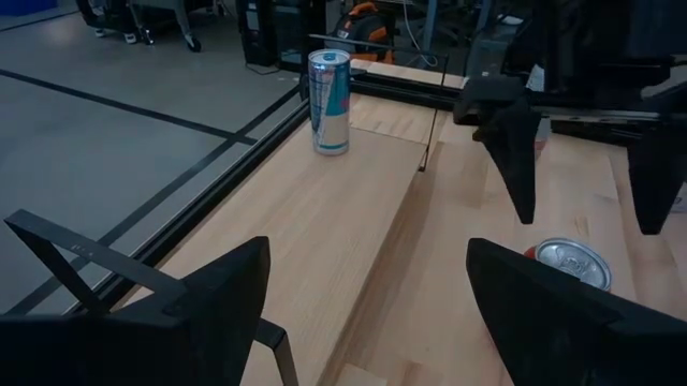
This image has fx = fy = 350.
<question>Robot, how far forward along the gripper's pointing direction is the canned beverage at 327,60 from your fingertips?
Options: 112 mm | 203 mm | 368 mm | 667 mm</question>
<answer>368 mm</answer>
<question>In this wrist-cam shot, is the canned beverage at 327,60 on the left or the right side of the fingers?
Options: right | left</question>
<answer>left</answer>
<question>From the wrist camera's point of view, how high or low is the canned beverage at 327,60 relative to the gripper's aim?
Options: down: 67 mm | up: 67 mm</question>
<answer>up: 67 mm</answer>
